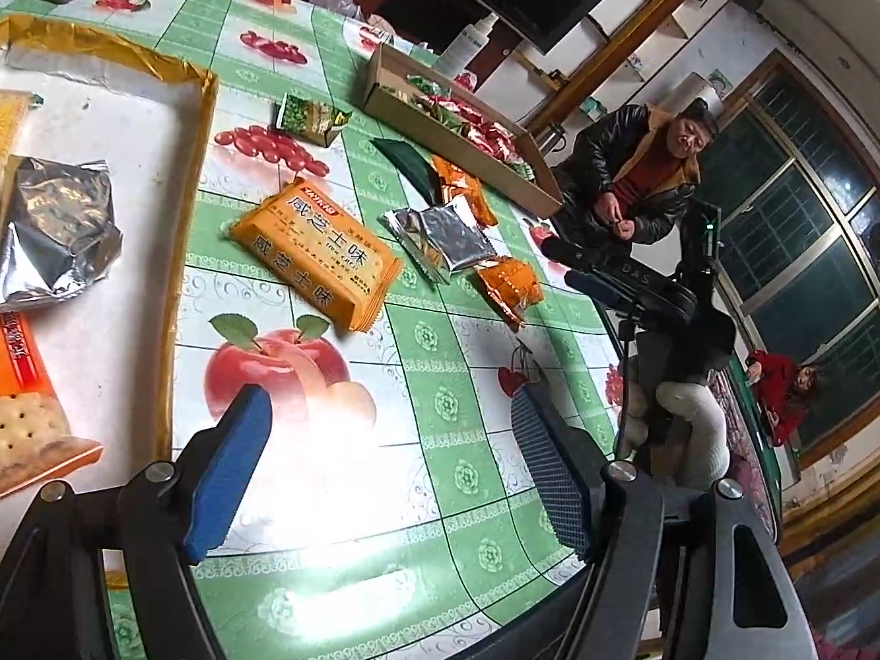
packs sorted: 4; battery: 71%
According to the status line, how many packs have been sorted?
4 packs
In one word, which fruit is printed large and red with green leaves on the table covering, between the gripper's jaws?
Apple
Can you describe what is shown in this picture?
A gripper with two jaws reaches over a table with a green and white patterned cloth, where packaged snacks, a tray and a cardboard box are laid out, with people and a window in the background.
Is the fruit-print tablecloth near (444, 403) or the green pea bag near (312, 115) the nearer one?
The fruit-print tablecloth
